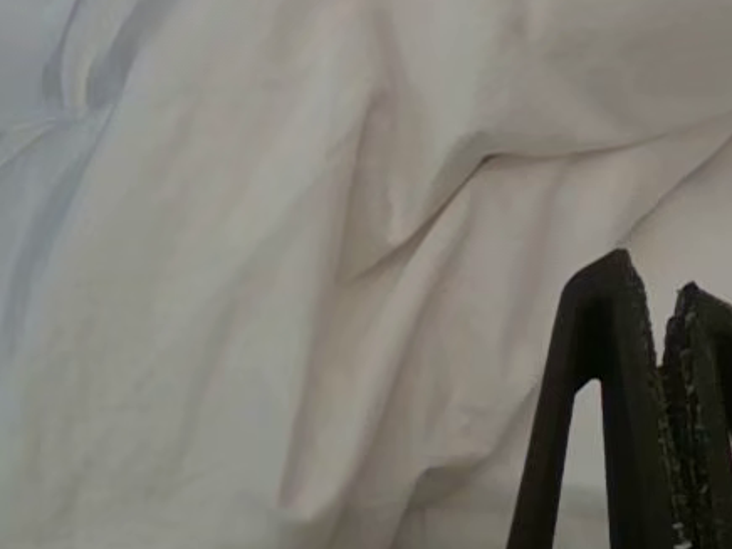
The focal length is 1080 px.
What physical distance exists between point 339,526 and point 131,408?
8.5 centimetres

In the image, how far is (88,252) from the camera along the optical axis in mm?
376

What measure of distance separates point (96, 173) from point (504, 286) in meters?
0.15

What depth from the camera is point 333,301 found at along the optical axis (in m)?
0.40

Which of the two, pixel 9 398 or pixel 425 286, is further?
pixel 425 286

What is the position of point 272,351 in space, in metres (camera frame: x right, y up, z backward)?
(-0.030, -0.026, -0.374)

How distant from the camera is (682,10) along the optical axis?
0.45 metres

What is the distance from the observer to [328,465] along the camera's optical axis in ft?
1.25

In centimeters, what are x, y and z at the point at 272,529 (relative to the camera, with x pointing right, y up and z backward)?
(-3.0, -8.5, -36.4)

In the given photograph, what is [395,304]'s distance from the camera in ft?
1.33

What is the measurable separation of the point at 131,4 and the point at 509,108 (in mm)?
195

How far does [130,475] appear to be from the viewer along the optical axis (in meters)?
0.35

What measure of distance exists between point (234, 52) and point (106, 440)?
0.15m

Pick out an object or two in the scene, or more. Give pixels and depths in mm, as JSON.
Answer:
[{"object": "hanging duvet", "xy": [5, 428], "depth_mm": 358}]

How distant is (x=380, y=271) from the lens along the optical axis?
41.7 cm

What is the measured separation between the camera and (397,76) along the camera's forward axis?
433 millimetres
